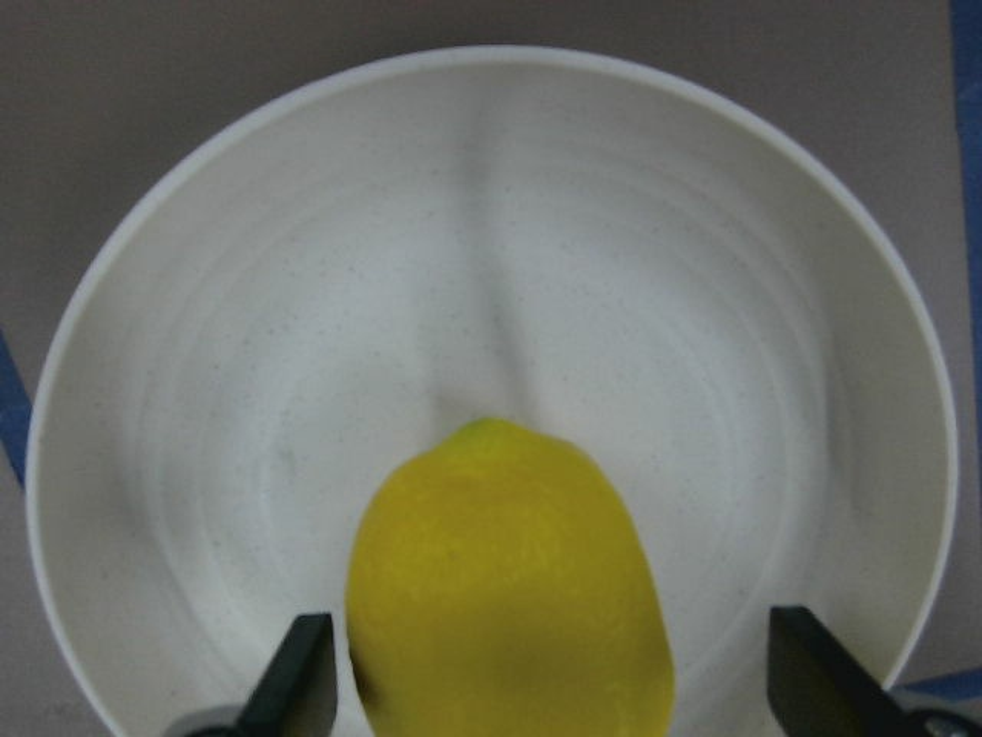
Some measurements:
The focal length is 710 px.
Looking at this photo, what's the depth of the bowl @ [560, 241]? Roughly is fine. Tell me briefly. Close to 16 centimeters.
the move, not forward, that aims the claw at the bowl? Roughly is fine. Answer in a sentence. Slide 0 centimeters right and 9 centimeters up.
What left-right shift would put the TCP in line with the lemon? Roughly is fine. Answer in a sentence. That's 1 centimeter left.
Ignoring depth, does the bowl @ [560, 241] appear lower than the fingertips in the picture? No.
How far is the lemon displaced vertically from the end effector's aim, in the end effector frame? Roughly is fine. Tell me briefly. Roughly 2 centimeters up.
